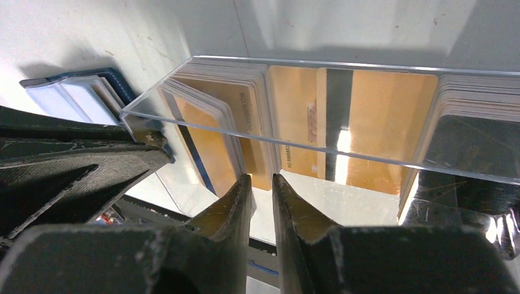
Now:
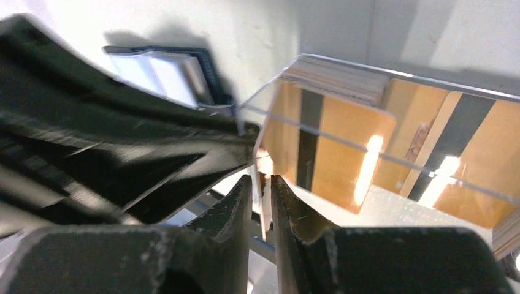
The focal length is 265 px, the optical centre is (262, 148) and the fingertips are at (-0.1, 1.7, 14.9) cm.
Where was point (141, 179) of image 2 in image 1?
[33, 200]
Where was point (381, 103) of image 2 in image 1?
[266, 90]
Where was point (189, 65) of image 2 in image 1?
[99, 85]
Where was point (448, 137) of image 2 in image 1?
[333, 113]
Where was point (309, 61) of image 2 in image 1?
[197, 62]
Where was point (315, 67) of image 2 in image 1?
[201, 66]
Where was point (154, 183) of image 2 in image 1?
[46, 202]
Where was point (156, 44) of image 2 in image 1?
[69, 70]
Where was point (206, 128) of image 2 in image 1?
[91, 140]
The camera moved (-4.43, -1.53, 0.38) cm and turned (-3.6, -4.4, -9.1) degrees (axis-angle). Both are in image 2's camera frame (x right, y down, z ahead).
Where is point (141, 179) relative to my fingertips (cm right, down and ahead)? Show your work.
In image 1: (33, 200)
Lens distortion: small
Without the rotation = (33, 200) rotated by (3.6, 4.4, 9.1) degrees = (64, 148)
Shift in x = 64 - 141 = -77 px
Pixels from centre = 64 - 262 = -198 px
Depth = (focal length * move right - pixels from centre * move ahead) / shift = (265 * (-4.43) - (-198) * 0.38) / (-77) = (-1173.95 - (-75.24)) / (-77) = -1098.71 / (-77) = 14.3 cm
Right of the camera = (x - centre x) * depth / focal length = (141 - 262) * 14.3 / 265 = -6.5 cm
Down from the camera = (y - centre y) * depth / focal length = (179 - 148) * 14.3 / 265 = 1.7 cm
From the fingertips = (right, down, depth) - fingertips = (-6.5, 1.7, 14.3) - (-0.1, 1.7, 14.9) = (-6.4, 0.0, -0.6) cm
Between the fingers? no
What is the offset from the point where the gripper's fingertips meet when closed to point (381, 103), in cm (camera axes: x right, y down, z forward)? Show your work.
In image 1: (266, 90)
Lens distortion: small
Without the rotation = (266, 90) rotated by (3.6, 4.4, 9.1) degrees = (297, 75)
Shift in x = 297 - 381 = -84 px
Pixels from centre = 297 - 262 = 35 px
Depth = (focal length * move right - pixels from centre * move ahead) / shift = (265 * (-4.43) - 35 * 0.38) / (-84) = (-1173.95 - 13.3) / (-84) = -1187.25 / (-84) = 14.1 cm
Right of the camera = (x - centre x) * depth / focal length = (381 - 262) * 14.1 / 265 = 6.3 cm
Down from the camera = (y - centre y) * depth / focal length = (103 - 148) * 14.1 / 265 = -2.4 cm
From the fingertips = (right, down, depth) - fingertips = (6.3, -2.4, 14.1) - (-0.1, 1.7, 14.9) = (6.4, -4.1, -0.8) cm
Between the fingers? no
